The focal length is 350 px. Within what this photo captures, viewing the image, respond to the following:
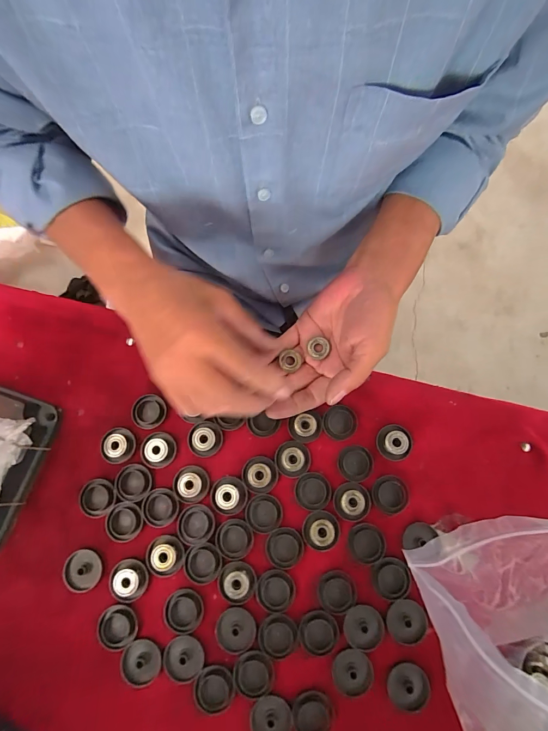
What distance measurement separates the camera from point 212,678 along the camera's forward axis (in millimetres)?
286

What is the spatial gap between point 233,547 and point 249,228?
294 millimetres

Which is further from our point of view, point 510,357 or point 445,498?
point 510,357

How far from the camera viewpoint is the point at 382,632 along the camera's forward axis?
28.9 cm

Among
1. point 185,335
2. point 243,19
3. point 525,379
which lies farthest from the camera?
point 525,379

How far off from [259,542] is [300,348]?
0.592 feet

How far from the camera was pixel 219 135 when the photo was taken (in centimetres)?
24.1

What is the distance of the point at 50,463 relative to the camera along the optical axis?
1.096 feet

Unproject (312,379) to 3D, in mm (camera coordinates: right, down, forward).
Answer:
(37, 13, 330)

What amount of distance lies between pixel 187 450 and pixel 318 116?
11.38 inches

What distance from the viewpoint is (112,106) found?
0.236 metres

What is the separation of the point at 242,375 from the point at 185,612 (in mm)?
214

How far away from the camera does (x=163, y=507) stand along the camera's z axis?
319 mm

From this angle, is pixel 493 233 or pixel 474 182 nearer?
pixel 474 182

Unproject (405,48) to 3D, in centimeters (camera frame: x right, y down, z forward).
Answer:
(7.4, -17.9, 19.6)

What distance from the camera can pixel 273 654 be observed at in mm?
287

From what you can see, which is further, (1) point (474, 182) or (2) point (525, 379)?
(2) point (525, 379)

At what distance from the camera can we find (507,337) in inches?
43.20

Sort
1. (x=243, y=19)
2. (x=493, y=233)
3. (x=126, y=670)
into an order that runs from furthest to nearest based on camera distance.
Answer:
(x=493, y=233)
(x=126, y=670)
(x=243, y=19)

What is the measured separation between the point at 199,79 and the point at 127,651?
0.430 m

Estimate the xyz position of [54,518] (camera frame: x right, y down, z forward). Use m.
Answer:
(-0.205, 0.143, 0.324)

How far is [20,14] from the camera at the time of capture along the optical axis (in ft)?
0.615

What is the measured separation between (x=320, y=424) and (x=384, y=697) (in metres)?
0.225
